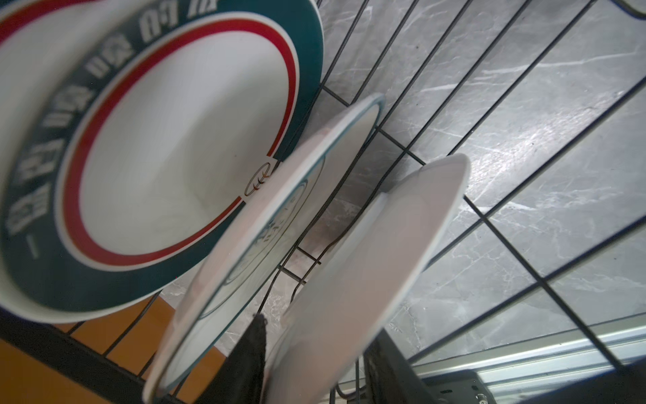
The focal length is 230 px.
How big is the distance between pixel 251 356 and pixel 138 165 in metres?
0.08

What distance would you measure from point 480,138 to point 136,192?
229 mm

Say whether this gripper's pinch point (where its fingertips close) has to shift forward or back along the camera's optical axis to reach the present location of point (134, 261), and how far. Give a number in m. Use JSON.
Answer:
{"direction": "forward", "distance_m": 0.031}

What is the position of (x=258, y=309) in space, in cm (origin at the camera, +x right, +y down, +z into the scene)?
(-8.0, 14.8, 32.2)

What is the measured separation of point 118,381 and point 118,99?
0.17 meters

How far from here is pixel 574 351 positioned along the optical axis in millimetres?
243

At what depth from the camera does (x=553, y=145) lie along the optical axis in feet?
0.56

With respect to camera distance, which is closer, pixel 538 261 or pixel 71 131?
pixel 71 131

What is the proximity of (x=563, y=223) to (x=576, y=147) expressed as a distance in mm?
62

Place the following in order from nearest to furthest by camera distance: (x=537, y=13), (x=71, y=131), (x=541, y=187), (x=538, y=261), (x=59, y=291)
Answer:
(x=71, y=131), (x=59, y=291), (x=537, y=13), (x=541, y=187), (x=538, y=261)

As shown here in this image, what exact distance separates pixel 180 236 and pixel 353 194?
5.79 inches

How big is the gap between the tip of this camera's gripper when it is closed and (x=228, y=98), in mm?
108

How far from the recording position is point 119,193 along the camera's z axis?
0.10m

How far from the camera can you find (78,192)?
0.260 feet

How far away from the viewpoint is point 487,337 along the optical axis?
25.9 centimetres

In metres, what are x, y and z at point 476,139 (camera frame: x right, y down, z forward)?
(0.129, -0.043, 0.180)

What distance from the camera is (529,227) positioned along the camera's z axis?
0.655ft

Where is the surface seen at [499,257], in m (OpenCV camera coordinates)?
(0.178, 0.053, 0.217)

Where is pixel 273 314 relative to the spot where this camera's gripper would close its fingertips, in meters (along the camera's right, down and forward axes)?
(-0.058, 0.103, 0.226)

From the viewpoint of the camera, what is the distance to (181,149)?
0.11 meters

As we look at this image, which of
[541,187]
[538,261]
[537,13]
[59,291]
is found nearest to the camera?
[59,291]

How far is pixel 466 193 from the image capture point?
0.650 ft

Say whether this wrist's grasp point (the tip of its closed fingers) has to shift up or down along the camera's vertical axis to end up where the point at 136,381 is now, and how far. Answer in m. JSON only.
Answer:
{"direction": "down", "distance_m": 0.060}

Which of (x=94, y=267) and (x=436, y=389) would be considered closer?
(x=94, y=267)

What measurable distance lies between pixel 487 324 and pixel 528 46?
0.827 ft

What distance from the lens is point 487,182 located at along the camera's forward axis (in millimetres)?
191

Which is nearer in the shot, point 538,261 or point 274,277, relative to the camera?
point 538,261
